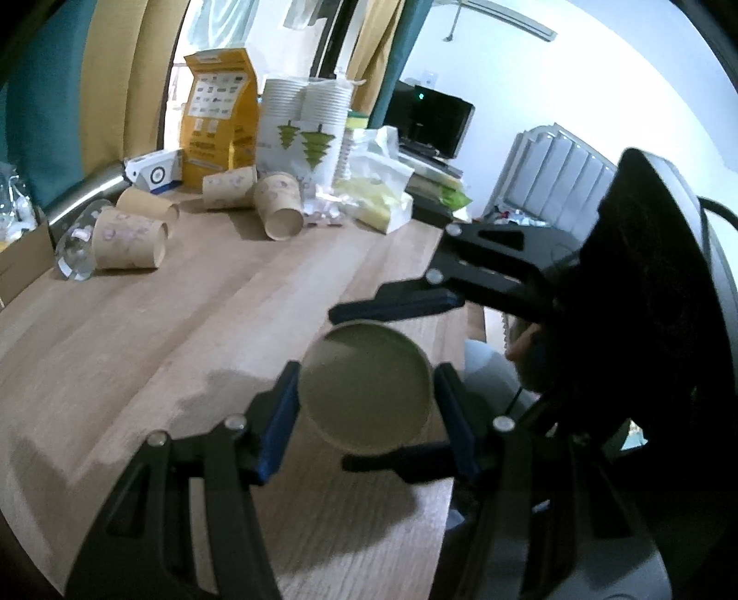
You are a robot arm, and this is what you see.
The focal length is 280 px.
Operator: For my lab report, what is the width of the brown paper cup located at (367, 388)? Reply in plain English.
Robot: Width-wise, the brown paper cup located at (367, 388) comes in at 2.0 inches.
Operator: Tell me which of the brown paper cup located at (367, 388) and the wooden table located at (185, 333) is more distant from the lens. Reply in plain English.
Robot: Of the pair the brown paper cup located at (367, 388) and the wooden table located at (185, 333), the one farther out is the wooden table.
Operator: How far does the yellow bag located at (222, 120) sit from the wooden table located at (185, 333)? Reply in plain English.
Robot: The actual distance between the wooden table located at (185, 333) and the yellow bag located at (222, 120) is close to 13.5 inches.
